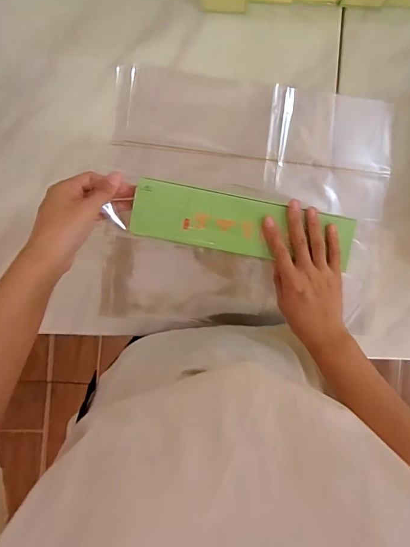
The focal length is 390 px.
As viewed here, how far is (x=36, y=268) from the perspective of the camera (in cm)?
39.8

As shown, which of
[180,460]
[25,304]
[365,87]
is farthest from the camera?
[365,87]

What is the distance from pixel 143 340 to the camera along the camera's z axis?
582 millimetres

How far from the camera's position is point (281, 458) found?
0.29m

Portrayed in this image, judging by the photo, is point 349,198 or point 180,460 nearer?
point 180,460

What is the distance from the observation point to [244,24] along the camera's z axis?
0.53 m

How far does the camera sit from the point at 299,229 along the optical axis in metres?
0.44

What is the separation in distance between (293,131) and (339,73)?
11.5 centimetres

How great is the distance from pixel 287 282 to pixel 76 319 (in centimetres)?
31.5

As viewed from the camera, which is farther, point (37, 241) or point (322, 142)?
point (322, 142)

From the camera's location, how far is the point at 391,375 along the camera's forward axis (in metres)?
1.34

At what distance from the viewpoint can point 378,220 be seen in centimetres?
56.5

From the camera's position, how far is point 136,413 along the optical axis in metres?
0.36

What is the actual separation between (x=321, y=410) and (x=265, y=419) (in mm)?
48

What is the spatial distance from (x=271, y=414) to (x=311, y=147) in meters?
0.39

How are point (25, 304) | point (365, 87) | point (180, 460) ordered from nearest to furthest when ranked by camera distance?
point (180, 460) < point (25, 304) < point (365, 87)

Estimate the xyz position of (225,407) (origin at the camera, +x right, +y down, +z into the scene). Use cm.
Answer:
(2.1, 10.6, 34.0)

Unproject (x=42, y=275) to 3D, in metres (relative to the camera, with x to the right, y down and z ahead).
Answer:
(-0.148, -0.003, 0.402)

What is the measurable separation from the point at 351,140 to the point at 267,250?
24.8 cm

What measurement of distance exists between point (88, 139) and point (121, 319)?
26.1 cm

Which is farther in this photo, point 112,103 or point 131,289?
point 131,289

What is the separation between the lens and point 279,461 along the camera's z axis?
284mm

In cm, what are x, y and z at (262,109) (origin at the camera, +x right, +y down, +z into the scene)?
(8.7, -24.5, 54.7)
